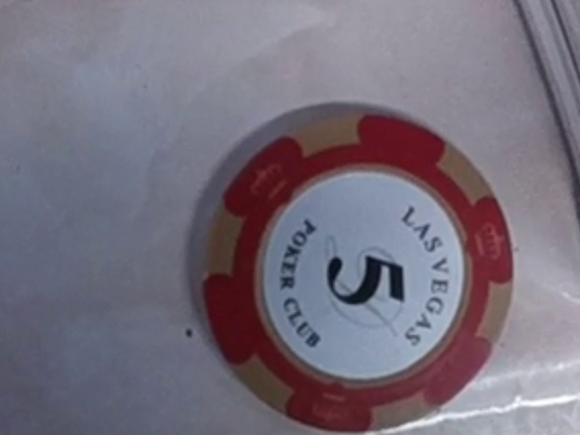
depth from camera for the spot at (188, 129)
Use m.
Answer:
Roughly 0.088 meters
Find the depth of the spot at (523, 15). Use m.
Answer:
Roughly 0.093 meters
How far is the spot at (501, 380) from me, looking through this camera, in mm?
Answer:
Roughly 95 millimeters
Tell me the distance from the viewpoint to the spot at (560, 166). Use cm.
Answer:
Roughly 9.5 centimeters
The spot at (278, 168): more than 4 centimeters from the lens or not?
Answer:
Yes
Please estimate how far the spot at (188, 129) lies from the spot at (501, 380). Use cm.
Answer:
Roughly 5.3 centimeters
